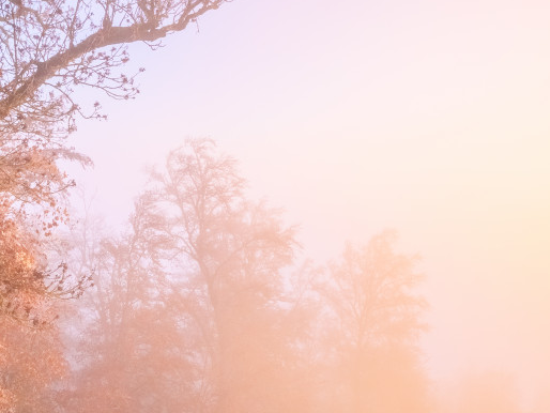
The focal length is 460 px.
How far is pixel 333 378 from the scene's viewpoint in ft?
91.9

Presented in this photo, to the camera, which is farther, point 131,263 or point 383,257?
point 383,257

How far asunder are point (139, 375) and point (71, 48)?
54.3ft

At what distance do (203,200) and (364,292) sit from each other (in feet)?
36.6

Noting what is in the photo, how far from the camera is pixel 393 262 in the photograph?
26.9 m

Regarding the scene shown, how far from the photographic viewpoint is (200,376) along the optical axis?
22.0 metres

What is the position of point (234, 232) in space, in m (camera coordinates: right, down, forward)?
(-2.25, 1.47, 24.84)

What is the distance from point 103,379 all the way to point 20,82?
48.7ft

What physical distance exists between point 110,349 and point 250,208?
35.5 ft

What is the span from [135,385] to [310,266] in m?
15.2

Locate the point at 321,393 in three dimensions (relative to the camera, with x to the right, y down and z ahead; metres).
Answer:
(2.92, 12.22, 30.20)

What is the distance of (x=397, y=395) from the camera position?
87.9 ft

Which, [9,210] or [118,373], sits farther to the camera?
[118,373]

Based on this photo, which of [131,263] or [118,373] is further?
[131,263]

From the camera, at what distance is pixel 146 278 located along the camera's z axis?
22983 millimetres

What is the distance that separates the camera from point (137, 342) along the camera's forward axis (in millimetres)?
20001

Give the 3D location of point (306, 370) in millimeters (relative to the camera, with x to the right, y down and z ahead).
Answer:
(1668, 9213, 25822)

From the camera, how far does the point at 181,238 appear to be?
22.2m

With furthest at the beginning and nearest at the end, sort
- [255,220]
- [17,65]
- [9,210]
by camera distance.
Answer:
[255,220]
[9,210]
[17,65]

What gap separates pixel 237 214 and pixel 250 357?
23.7 ft

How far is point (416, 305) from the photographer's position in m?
26.6

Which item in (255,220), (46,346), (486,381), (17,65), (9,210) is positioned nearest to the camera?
(17,65)

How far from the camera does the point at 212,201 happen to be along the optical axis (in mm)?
22426
